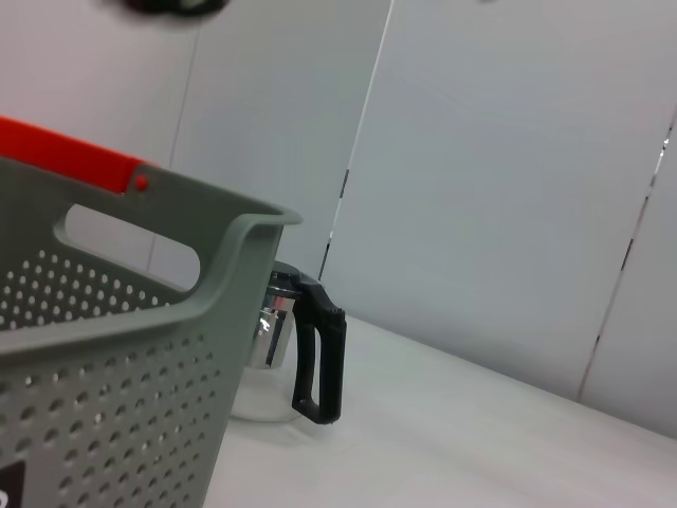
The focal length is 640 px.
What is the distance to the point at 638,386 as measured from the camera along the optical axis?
82.0 cm

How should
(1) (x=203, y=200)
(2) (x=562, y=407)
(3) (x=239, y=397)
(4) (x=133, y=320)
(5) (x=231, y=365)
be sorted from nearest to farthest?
1. (4) (x=133, y=320)
2. (5) (x=231, y=365)
3. (1) (x=203, y=200)
4. (3) (x=239, y=397)
5. (2) (x=562, y=407)

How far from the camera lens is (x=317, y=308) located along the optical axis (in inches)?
19.50

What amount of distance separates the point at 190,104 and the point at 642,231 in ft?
1.843

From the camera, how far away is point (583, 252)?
0.831 m

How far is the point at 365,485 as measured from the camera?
0.475 meters

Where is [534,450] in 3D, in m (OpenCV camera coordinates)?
(0.197, 0.186, 0.628)

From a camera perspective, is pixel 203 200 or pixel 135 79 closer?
pixel 203 200

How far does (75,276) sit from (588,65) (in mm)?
680

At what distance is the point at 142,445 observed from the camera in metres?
0.251

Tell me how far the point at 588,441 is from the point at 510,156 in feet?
1.210

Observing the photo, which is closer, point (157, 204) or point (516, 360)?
point (157, 204)

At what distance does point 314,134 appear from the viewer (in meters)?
0.849

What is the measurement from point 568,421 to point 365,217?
0.381 metres

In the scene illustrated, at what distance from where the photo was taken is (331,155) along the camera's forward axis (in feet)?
2.934

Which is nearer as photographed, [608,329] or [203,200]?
[203,200]

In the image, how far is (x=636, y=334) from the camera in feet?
2.678

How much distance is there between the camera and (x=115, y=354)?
217 mm

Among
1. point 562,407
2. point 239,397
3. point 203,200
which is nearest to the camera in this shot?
point 203,200

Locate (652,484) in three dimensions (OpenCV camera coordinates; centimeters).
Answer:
(30.9, 21.8, 62.6)

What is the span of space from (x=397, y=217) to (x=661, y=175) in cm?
33.4

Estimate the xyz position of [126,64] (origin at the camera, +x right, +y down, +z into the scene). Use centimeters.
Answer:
(-18.0, -17.2, 57.5)

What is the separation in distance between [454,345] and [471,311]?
0.054 m
